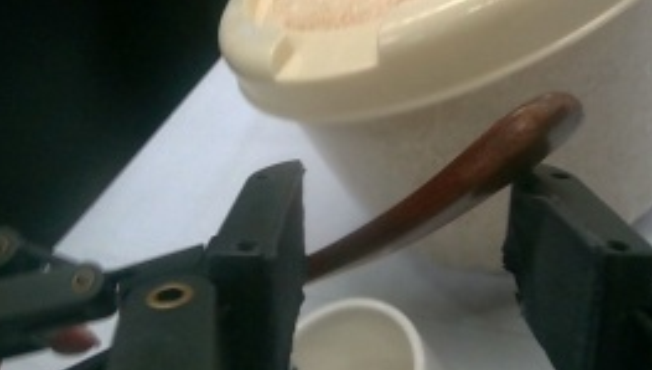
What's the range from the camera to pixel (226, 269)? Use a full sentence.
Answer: Relative to the camera, pixel (226, 269) sits at a depth of 7.8 cm.
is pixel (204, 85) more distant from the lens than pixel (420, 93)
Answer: yep
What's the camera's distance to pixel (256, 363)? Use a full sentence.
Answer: Pixel (256, 363) lies at roughly 8.2 cm from the camera.
